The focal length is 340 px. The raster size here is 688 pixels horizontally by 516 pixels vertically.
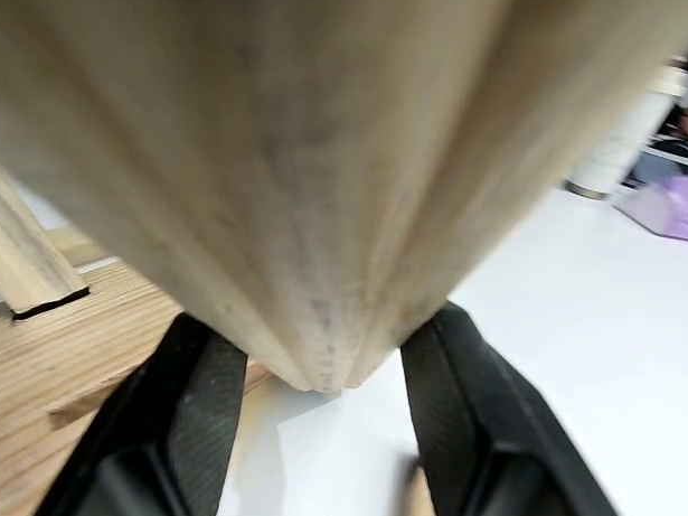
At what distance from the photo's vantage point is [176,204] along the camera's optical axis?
0.153ft

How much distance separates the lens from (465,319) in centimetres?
6.9

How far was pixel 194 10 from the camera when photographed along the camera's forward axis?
0.03m

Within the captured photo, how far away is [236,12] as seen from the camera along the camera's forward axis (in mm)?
32

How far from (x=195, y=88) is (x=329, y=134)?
0.01m

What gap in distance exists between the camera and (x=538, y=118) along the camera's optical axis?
0.138 ft

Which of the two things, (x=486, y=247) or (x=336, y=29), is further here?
(x=486, y=247)

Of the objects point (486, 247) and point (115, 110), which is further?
point (486, 247)

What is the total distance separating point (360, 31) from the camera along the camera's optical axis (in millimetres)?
34

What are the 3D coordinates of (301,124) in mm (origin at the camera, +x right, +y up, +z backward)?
(-5, 15, -39)

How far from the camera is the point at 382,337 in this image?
75 mm

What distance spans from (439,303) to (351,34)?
0.164 feet

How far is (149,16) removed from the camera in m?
0.03

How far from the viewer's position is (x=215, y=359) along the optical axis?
6.6 cm

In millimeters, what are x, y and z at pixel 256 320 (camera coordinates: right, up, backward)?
(-17, -12, -66)

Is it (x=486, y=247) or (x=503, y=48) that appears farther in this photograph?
(x=486, y=247)

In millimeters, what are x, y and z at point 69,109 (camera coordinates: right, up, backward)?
(-30, 16, -37)

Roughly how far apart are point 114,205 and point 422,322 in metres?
0.06

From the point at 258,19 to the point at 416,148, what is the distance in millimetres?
22
